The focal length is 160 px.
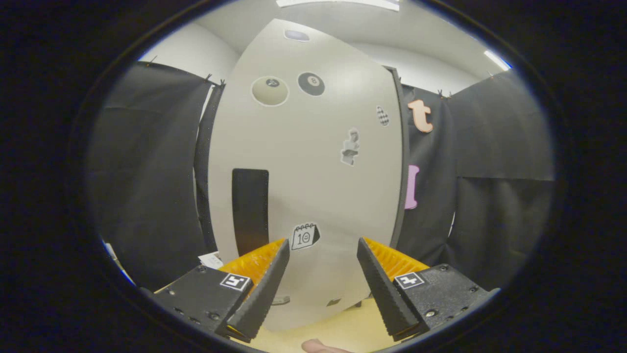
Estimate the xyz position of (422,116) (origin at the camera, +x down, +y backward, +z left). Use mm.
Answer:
(-525, -852, -725)

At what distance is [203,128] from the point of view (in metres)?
0.858

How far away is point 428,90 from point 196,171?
184.5 centimetres

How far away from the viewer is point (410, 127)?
86.9 cm

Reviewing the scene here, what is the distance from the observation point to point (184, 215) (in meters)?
0.759

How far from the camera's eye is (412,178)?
2.880ft

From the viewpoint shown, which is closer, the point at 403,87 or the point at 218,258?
the point at 218,258

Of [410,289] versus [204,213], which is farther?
[204,213]

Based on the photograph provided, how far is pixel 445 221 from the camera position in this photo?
2.781 feet

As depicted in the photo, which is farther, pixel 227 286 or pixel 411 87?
pixel 411 87

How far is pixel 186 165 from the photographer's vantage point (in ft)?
2.592

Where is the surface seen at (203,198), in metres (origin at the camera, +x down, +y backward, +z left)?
(0.121, -0.863, 0.762)

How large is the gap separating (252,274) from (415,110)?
4.074ft

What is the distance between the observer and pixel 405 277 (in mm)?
70

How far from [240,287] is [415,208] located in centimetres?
105.7

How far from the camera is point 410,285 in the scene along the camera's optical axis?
6.0cm

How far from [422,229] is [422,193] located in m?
0.281

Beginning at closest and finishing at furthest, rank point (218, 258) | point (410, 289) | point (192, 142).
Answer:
1. point (410, 289)
2. point (218, 258)
3. point (192, 142)

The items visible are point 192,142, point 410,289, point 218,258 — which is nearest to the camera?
point 410,289

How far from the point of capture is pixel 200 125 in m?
0.855

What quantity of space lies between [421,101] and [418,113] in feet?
0.484

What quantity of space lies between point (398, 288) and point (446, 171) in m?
1.160

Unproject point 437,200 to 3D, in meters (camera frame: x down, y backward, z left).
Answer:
(0.138, -0.857, -0.800)
